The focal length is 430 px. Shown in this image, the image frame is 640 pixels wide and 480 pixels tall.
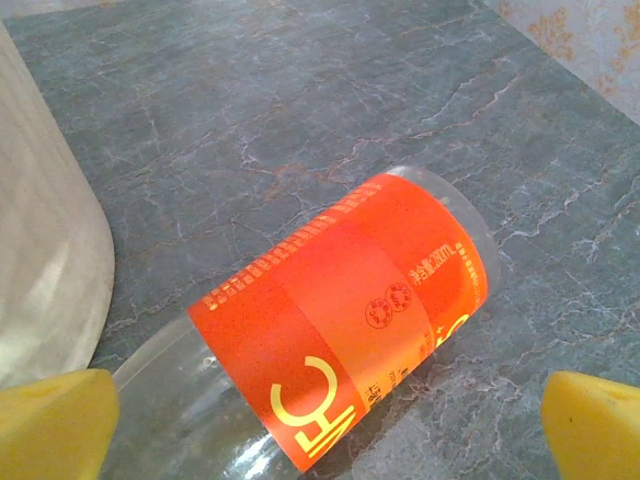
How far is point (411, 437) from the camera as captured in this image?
0.479 feet

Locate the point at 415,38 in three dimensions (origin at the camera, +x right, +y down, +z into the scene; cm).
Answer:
(7.2, -15.0, 31.4)

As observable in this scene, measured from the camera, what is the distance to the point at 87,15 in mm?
359

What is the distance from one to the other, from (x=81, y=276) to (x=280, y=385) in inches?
4.08

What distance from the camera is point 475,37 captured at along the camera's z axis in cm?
31.1

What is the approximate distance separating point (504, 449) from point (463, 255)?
7.1 cm

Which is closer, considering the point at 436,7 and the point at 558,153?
the point at 558,153

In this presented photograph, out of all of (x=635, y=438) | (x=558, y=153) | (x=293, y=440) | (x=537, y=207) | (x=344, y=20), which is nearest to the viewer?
(x=635, y=438)

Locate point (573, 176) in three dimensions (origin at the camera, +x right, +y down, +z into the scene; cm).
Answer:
(13.2, -3.3, 21.8)

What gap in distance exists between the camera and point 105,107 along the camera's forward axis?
274mm

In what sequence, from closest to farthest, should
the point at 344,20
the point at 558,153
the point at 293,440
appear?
1. the point at 293,440
2. the point at 558,153
3. the point at 344,20

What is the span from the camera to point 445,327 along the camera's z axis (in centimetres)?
12.7

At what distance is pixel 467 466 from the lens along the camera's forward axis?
0.14 m

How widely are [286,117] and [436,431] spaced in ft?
0.62

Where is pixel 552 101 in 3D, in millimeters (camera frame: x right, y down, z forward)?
(145, -86, 259)

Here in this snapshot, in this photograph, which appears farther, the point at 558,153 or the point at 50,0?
the point at 50,0

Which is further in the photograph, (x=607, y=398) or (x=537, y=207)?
(x=537, y=207)

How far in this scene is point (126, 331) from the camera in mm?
175

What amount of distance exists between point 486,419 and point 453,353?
0.99 inches

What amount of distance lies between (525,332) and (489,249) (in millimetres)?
59

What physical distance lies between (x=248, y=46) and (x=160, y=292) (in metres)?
0.21

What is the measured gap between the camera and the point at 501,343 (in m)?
0.17

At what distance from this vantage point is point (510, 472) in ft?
0.45
